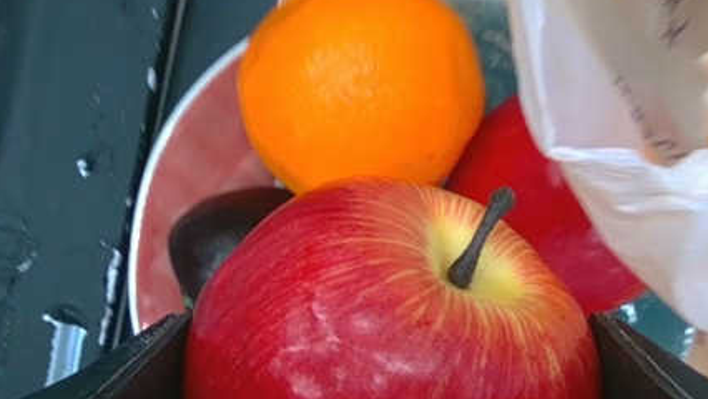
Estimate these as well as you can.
### In this picture, how far from the camera is the glossy red apple at (394,358)?
10.7 centimetres

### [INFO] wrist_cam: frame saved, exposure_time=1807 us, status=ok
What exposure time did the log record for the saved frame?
1807 us

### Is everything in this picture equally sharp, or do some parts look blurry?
The apple in front is fairly sharp, while things further back look softer and blurrier.

### Give me the range from the camera to point (275,298).
11.6 centimetres

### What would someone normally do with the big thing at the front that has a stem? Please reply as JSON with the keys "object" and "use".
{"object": "apple", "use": "eating"}

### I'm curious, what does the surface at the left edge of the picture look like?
It is a dark, worn-looking surface with pale scuffs or chips and a long groove running along it.

